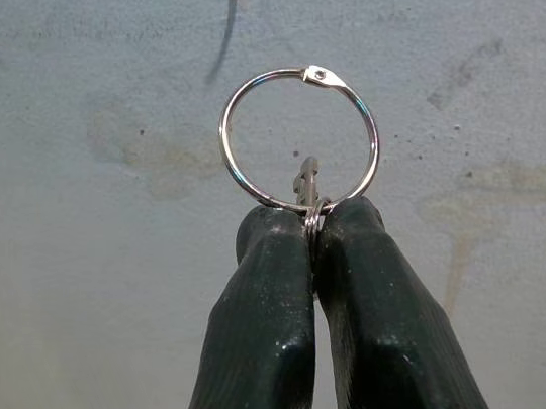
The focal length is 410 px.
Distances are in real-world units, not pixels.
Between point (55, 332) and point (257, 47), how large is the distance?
365 millimetres

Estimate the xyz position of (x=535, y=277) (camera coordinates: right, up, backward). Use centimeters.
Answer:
(19.3, -5.4, -29.8)

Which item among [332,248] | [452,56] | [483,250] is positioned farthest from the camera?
[483,250]

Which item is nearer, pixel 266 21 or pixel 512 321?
pixel 266 21

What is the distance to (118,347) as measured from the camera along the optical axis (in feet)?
1.393

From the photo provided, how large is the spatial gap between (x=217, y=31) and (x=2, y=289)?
35.0 cm

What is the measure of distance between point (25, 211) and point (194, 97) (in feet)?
0.665

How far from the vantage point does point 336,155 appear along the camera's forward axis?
28.9cm

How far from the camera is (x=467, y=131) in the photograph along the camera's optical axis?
0.266 meters

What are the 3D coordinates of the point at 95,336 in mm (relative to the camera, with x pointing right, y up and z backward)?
(-183, -136, -425)

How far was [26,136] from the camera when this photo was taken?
339 mm

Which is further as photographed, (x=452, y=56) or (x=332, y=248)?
(x=452, y=56)

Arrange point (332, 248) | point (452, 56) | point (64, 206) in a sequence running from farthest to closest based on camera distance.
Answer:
1. point (64, 206)
2. point (452, 56)
3. point (332, 248)

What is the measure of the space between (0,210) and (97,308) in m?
0.127

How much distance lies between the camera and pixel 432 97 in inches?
10.28

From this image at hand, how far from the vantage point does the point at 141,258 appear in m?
0.368

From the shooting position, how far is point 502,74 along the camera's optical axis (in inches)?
9.74

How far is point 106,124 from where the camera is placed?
32.0 cm

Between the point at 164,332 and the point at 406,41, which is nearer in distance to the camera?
the point at 406,41

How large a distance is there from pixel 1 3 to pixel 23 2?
0.060 ft

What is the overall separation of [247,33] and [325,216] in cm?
21.1

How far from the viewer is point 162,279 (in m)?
0.373

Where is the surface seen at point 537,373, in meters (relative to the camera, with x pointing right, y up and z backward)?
(0.216, -0.138, -0.331)
